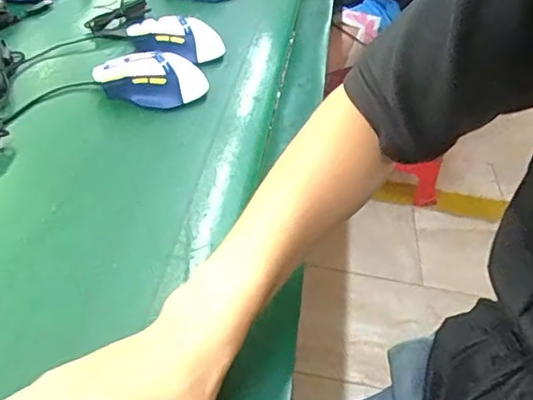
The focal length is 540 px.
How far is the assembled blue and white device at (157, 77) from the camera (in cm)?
59.1
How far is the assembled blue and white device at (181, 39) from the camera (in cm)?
67.3
